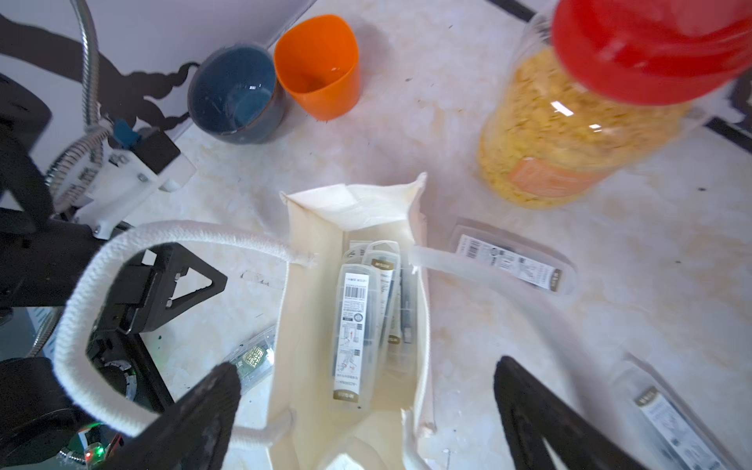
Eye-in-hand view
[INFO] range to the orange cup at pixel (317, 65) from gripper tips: 433 millimeters
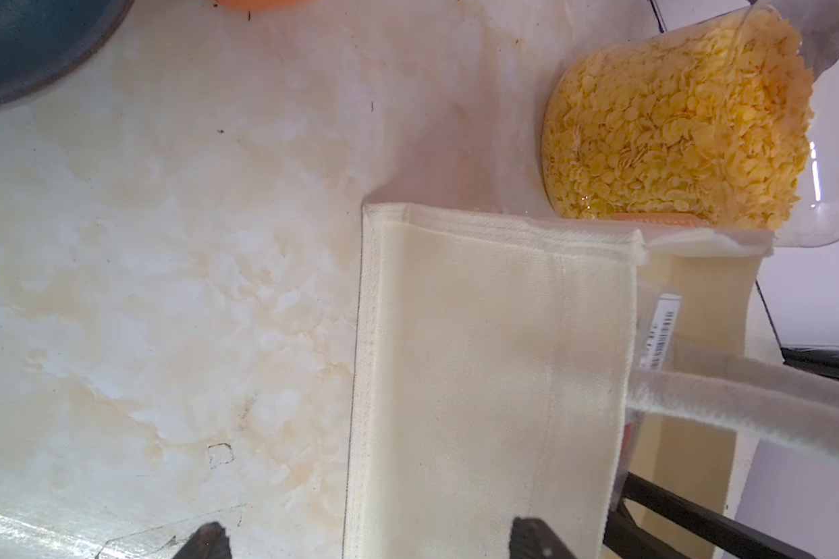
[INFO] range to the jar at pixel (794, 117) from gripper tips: 299 millimeters
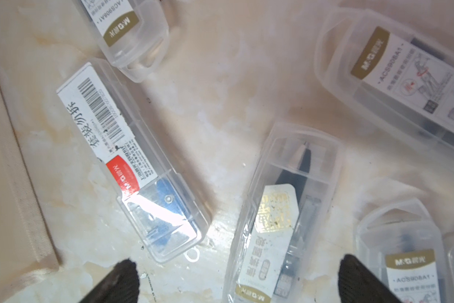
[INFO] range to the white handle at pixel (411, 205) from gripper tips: 114 millimeters
